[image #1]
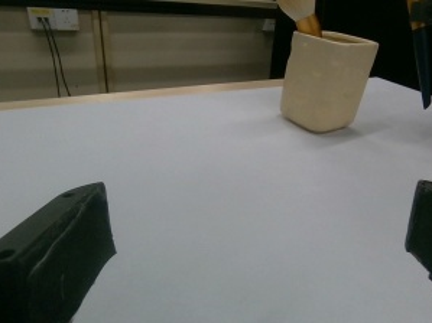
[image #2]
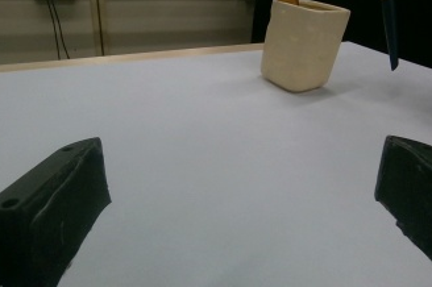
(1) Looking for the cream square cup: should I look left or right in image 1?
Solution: right
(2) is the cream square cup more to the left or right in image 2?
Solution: right
